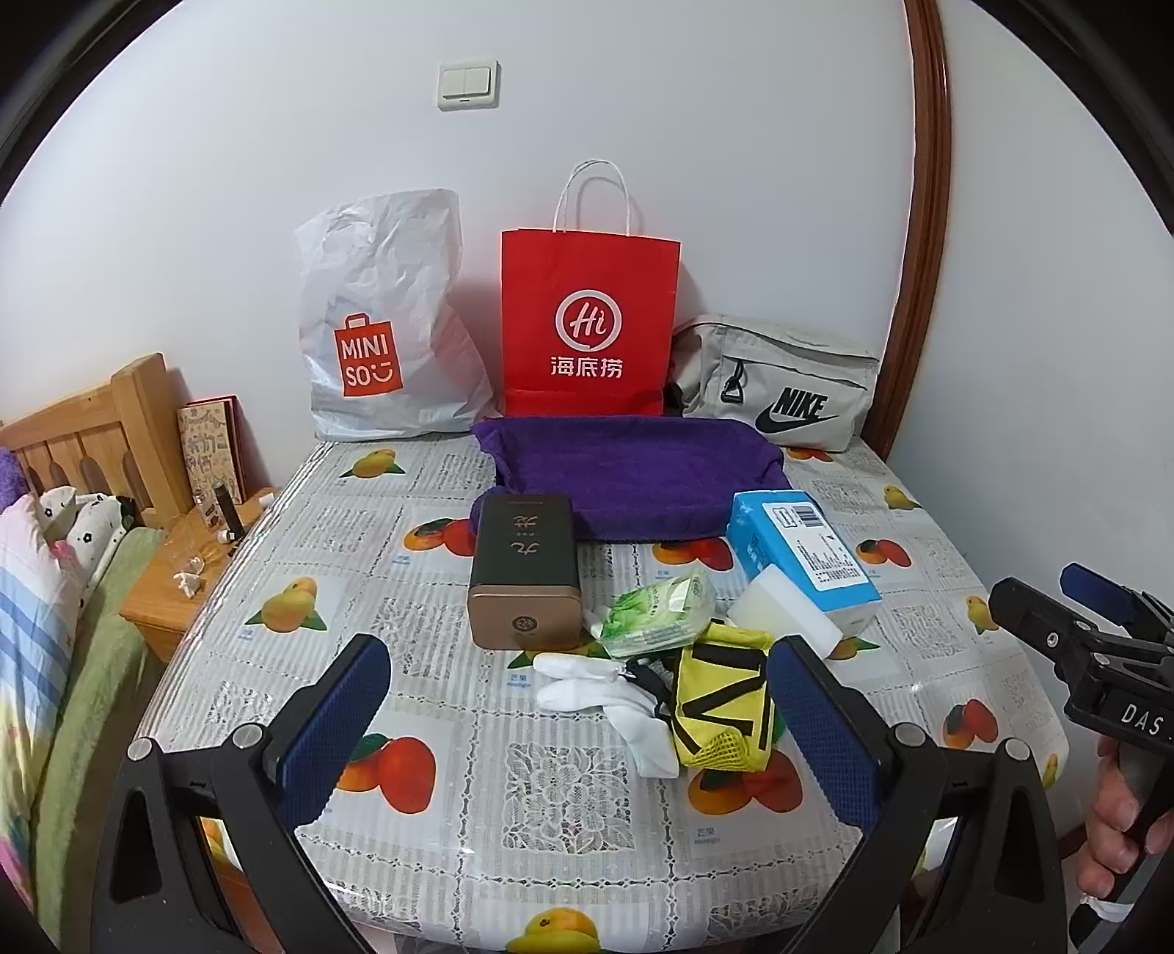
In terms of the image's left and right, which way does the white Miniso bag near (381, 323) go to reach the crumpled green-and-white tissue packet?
right
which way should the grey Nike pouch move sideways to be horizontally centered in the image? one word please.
left
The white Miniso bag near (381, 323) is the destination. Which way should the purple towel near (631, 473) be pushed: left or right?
left
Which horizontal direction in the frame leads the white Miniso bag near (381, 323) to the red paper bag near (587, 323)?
right
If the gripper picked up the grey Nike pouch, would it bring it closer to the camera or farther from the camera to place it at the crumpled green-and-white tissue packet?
closer
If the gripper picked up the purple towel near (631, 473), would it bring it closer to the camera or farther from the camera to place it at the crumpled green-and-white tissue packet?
closer
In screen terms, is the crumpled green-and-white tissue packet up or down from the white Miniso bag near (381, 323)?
down
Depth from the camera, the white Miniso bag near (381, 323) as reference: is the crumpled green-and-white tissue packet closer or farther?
closer
